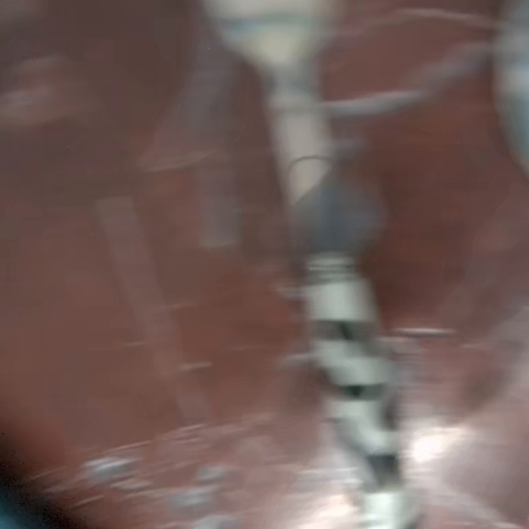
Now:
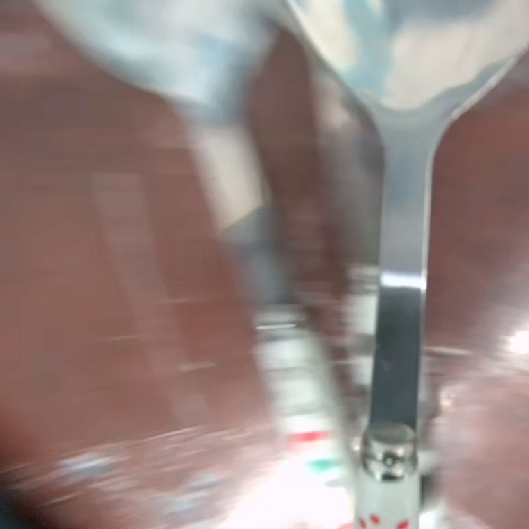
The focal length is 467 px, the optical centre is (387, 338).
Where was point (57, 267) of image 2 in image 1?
[71, 286]
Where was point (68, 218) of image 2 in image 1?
[77, 241]
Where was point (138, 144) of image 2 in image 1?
[131, 170]
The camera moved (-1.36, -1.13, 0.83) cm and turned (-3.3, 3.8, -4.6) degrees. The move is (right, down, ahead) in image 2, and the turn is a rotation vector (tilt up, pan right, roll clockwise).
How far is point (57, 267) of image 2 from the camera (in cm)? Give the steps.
Same point in image 1: (71, 286)
Lens distortion: small
With the camera's turn undone = (71, 286) rotated by (3.3, -3.8, 4.6) degrees = (27, 227)
Disparity in y = 227 - 267 = -40 px
Pixels from centre = 227 - 338 = -111 px
Depth = (focal length * move down - pixels from centre * move ahead) / disparity = (467 * (-1.13) - (-111) * 0.83) / (-40) = (-527.71 - (-92.13)) / (-40) = -435.58 / (-40) = 10.9 cm
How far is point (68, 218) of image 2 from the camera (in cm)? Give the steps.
Same point in image 1: (77, 241)
Lens distortion: small, but non-square pixels can throw off triangulation
Depth: about 10.3 cm
